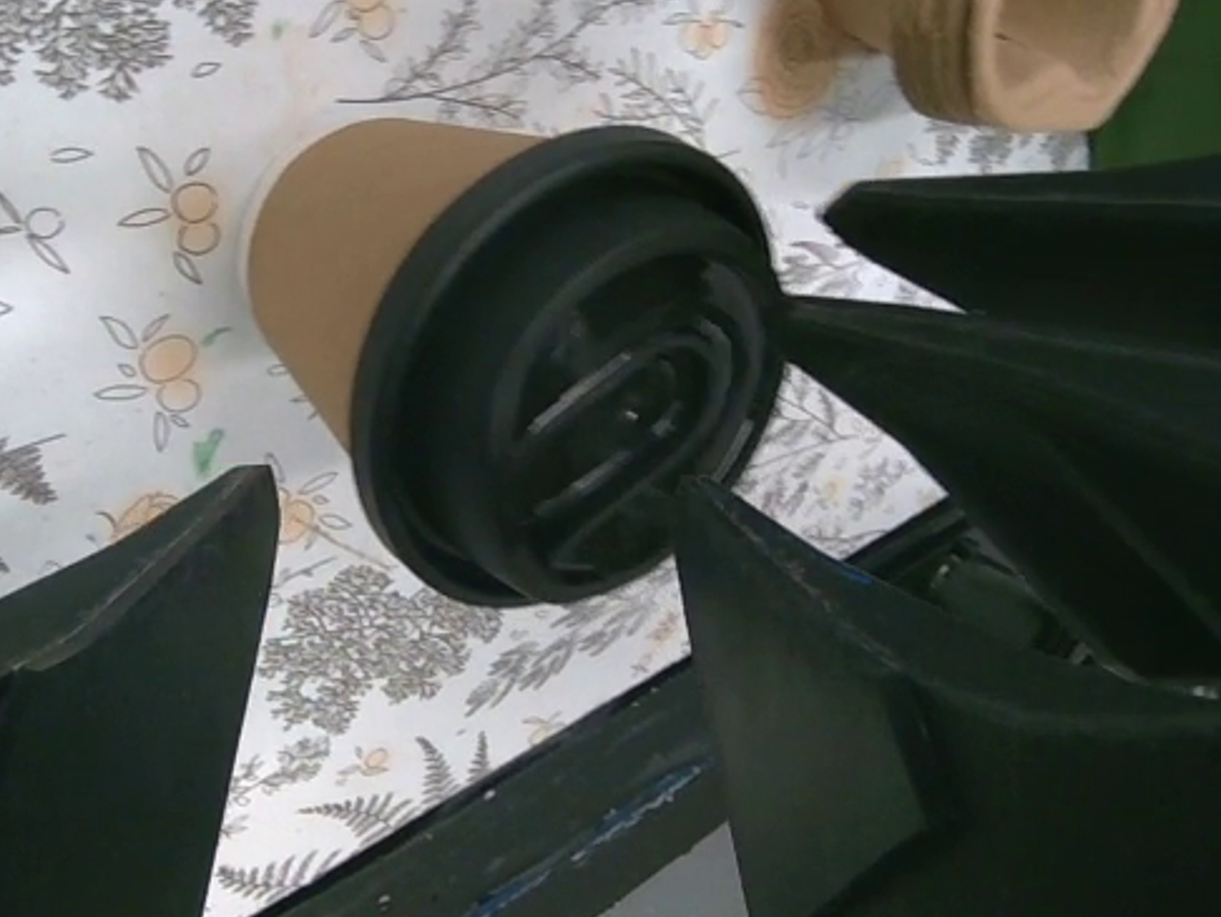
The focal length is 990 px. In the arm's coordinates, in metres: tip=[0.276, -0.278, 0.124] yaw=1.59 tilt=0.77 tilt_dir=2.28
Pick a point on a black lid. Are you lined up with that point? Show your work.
Black lid: pixel (569, 358)
Going straight down, the gripper lands at: (471, 492)
Offset right in the picture ≈ 0.016 m
Offset up in the picture ≈ 0.019 m
Picture right, in the arm's axes = (cos(yaw), sin(yaw)) = (cos(1.59), sin(1.59)) = (-0.019, 1.000)
Picture up, in the arm's axes = (-sin(yaw), cos(yaw)) = (-1.000, -0.019)
Move = offset right * picture right + offset up * picture up = 0.016 * (-0.019, 1.000) + 0.019 * (-1.000, -0.019) = (-0.019, 0.016) m
Target = tip + move = (0.276, -0.278) + (-0.019, 0.016) = (0.257, -0.262) m
Length of the move = sqrt((-0.019)^2 + 0.016^2) = 0.025 m
Lined up (within 0.02 m)? 0.025 >= 0.02, so no
